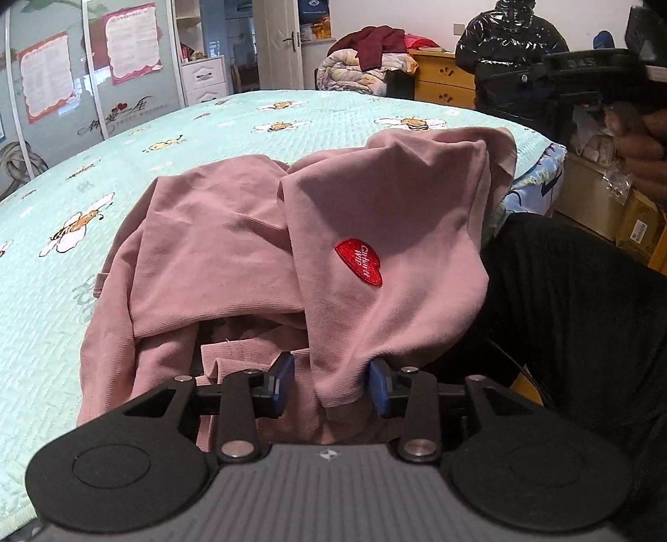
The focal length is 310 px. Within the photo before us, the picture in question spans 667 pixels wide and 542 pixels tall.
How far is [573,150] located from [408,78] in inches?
38.09

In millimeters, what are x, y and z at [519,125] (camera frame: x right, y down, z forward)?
(565, -468, 705)

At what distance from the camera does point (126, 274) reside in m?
0.188

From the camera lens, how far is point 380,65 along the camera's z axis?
142.0 centimetres

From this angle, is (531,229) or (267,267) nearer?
(267,267)

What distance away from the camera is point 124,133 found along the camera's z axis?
1.129 meters

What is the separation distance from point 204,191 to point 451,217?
7.24 inches

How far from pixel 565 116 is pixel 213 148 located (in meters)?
1.380

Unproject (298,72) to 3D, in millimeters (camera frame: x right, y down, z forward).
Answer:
(-279, -1934, 2367)

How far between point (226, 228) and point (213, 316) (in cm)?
6.3

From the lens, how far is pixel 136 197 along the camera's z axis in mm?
437

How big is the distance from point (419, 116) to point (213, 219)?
0.752 m

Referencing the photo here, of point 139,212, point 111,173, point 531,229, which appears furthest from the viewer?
point 111,173

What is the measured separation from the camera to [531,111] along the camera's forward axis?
848 mm

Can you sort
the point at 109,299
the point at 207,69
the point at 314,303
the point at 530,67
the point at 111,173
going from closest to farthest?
the point at 314,303 → the point at 109,299 → the point at 111,173 → the point at 530,67 → the point at 207,69

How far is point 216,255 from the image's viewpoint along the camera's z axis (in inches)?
7.32

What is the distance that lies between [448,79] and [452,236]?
5.354 ft

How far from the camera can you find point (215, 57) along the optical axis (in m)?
1.938

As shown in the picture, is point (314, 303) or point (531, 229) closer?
point (314, 303)

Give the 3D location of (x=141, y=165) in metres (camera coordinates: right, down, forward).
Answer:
(-0.442, -0.276, 0.595)

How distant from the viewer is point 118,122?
171.3cm

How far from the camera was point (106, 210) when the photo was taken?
41.7 centimetres

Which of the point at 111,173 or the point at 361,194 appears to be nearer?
the point at 361,194
